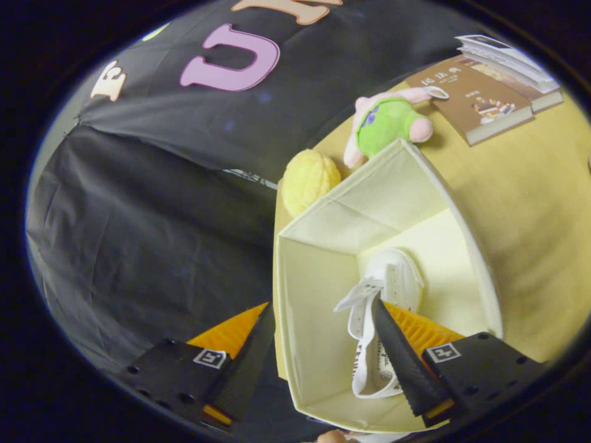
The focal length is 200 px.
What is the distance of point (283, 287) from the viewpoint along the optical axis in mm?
215

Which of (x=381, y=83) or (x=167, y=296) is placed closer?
(x=381, y=83)

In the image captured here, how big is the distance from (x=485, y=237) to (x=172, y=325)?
0.810 metres

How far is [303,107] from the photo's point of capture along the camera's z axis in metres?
0.566

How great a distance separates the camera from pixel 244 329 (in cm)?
10.3

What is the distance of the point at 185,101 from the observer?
50.3 centimetres

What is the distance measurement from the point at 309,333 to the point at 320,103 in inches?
27.09

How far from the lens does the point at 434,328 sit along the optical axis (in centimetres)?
7.9

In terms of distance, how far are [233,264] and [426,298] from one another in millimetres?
660

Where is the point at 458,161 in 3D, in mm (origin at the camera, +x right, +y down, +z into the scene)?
(239, -110, 219)

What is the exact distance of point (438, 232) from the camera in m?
0.219

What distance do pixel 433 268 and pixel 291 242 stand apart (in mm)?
192

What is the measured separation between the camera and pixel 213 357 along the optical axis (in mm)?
65

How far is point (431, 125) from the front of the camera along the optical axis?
8.12 inches

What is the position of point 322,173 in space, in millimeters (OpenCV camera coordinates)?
(50, -105, 370)

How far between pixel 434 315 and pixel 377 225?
161mm

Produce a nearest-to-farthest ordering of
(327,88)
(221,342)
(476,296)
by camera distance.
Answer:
(221,342) → (476,296) → (327,88)

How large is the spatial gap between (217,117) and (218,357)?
2.469 ft

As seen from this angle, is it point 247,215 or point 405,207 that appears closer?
point 405,207

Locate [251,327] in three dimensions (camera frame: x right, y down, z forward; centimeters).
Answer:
(-3.0, 7.3, 10.7)

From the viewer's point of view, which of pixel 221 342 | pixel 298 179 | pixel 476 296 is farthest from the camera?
pixel 298 179

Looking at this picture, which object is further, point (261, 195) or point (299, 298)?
point (261, 195)

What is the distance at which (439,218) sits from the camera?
221mm
